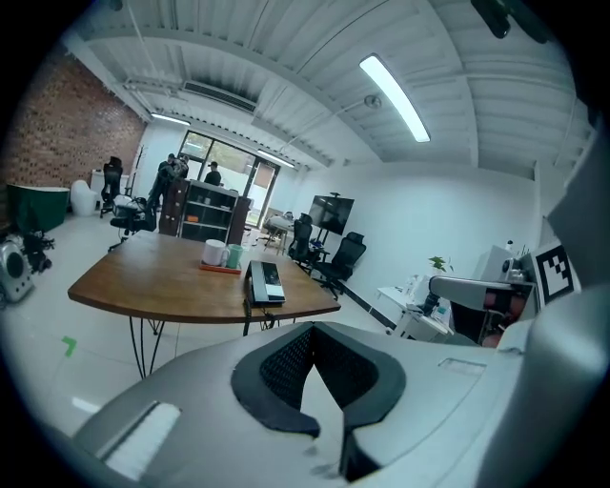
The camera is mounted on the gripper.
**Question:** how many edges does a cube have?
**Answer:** 12 edges

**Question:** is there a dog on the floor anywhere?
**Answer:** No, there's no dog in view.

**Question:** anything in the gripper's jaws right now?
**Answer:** No, the jaws are empty and not touching anything.

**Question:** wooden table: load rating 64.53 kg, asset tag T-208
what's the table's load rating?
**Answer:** The table's load rating is 64.53 kg.

**Question:** Estimate the distance that separates the spot at pixel x=252, y=143 and the telephone located at x=265, y=282.
**Answer:** 446 cm

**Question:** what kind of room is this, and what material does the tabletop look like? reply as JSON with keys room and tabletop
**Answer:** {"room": "office or lab", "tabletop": "wood"}

**Question:** Is it the case that the telephone located at x=265, y=282 lies farther from the camera than the spot at pixel x=221, y=200? Reply YES or NO.
**Answer:** NO

